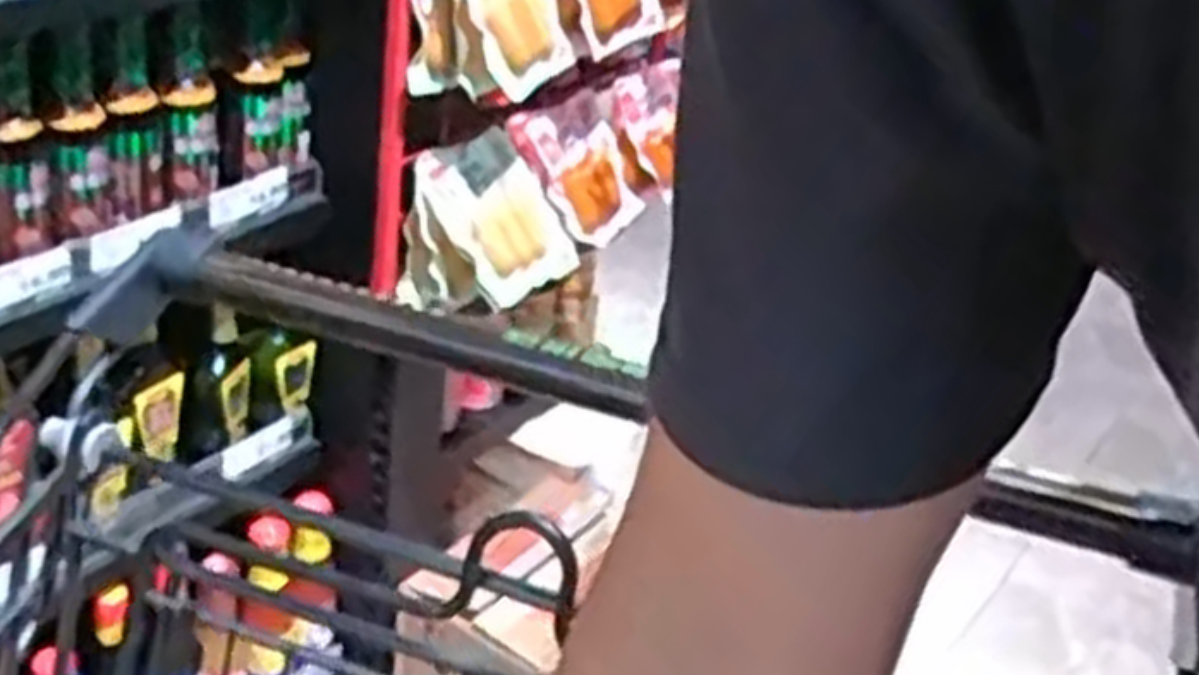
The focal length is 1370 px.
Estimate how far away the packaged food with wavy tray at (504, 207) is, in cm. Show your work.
Edges: (495, 125), (495, 311)
Real size ~ 16.7 cm
Apparent size = 311 - 125 = 186 px
Depth = focal length * real size / apparent size = 1370 * 16.7 / 186 = 123.0 cm
